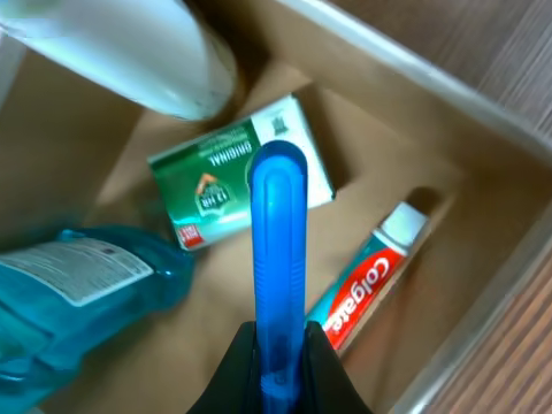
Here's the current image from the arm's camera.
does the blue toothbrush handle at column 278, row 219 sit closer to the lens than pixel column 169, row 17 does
Yep.
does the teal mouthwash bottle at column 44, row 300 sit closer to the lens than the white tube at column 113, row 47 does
Nope.
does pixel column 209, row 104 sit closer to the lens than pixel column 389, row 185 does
Yep.
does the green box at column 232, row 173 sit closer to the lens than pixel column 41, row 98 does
Nope.
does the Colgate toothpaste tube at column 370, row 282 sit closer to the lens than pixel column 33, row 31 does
Nope.
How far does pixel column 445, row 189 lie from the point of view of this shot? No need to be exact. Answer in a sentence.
Its depth is about 198 mm.
